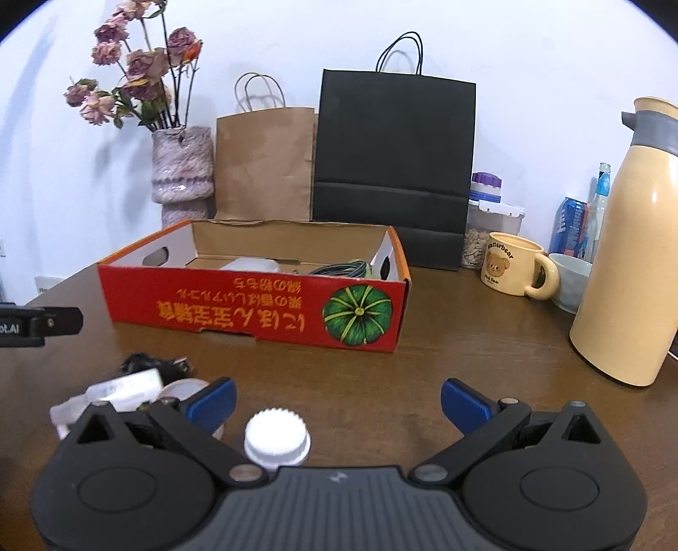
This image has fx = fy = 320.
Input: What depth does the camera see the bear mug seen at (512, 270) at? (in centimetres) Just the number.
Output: 41.4
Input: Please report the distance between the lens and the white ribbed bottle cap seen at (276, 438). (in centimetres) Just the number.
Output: 15.9
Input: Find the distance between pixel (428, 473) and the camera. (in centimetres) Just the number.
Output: 5.6
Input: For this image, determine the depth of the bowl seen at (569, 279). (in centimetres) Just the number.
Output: 36.1
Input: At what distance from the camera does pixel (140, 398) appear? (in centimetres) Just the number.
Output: 17.7
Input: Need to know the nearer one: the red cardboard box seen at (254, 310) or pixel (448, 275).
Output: red cardboard box seen at (254, 310)
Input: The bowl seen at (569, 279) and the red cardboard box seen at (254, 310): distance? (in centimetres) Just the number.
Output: 41.4
